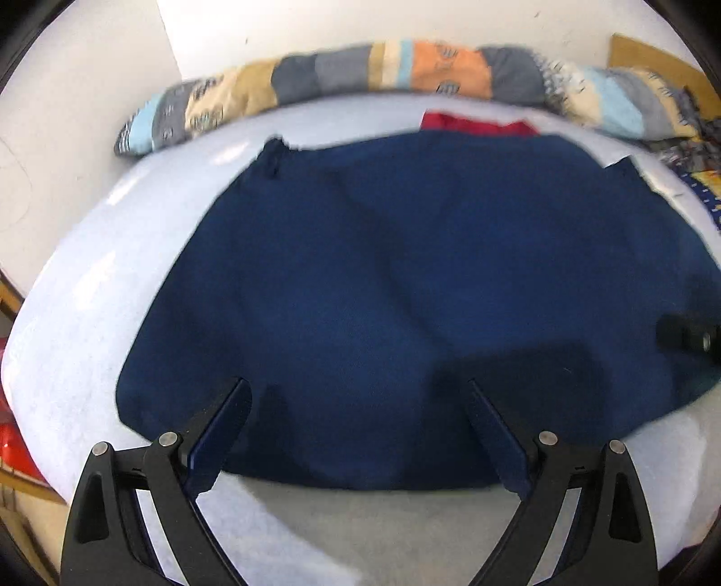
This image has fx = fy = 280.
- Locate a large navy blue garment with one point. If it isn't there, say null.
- (405, 280)
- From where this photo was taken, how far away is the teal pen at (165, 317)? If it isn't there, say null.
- null
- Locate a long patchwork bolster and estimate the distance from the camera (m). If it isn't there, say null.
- (405, 72), 0.432 meters
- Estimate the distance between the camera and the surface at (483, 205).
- 0.169 meters
